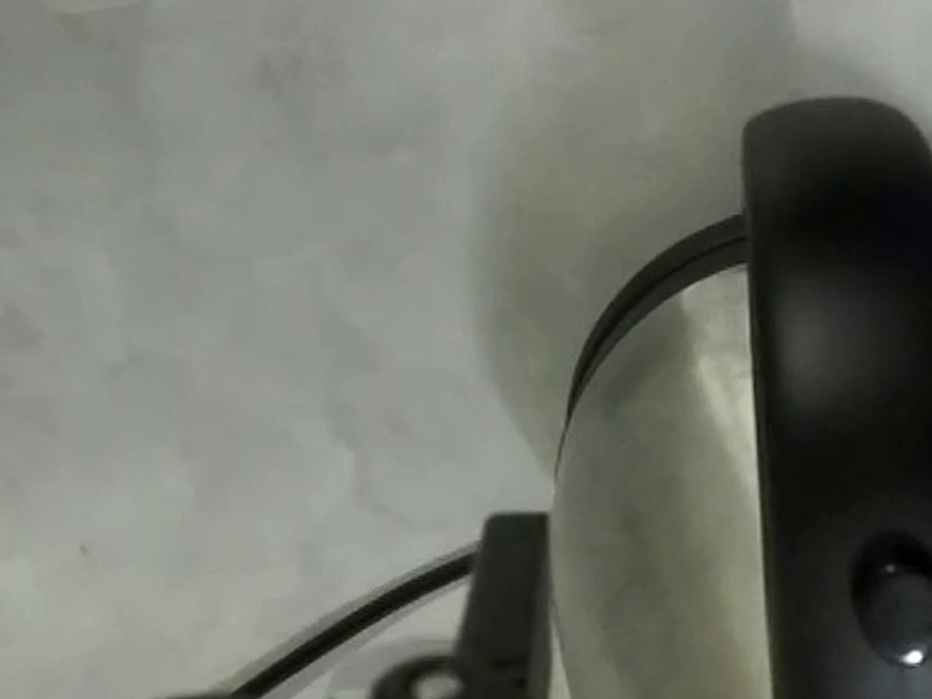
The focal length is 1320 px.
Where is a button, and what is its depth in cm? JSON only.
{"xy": [900, 604], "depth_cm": 19.9}
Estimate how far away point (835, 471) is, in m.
0.20
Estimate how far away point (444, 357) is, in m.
0.43
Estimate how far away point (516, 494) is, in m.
0.45
